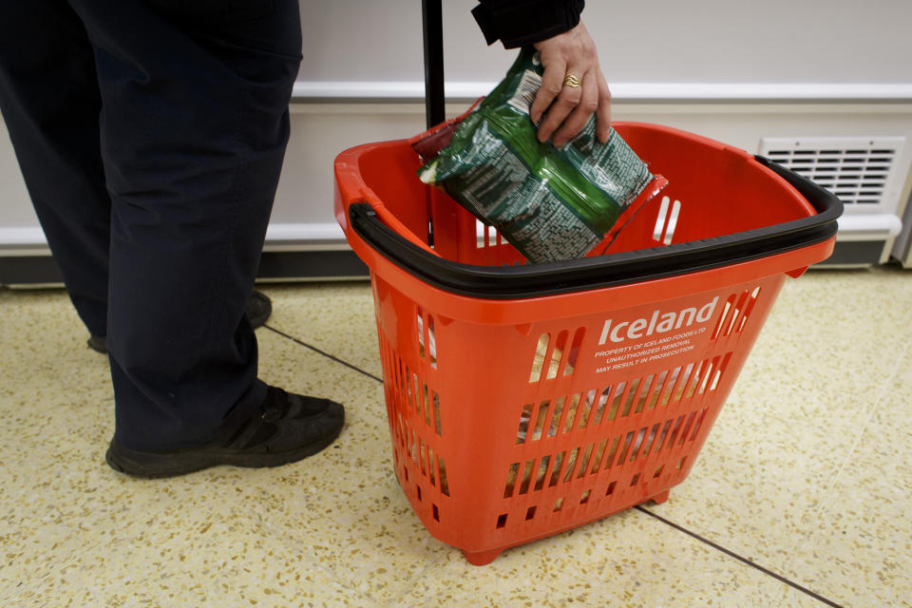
Pixel (x=547, y=277) to the packaged frozen vegetable bag at (x=535, y=173), how far? Give it in cm.
Answer:
20.3 cm.
how much farther is the packaged frozen vegetable bag at (x=535, y=173) compared to the black handle grip at (x=603, y=263)
Give it in cm.
Answer:
15.6 cm.
In this picture, how far from the camera is the black sneaker at (x=247, y=442)? Give it in cm.
Answer:
94.2 cm.
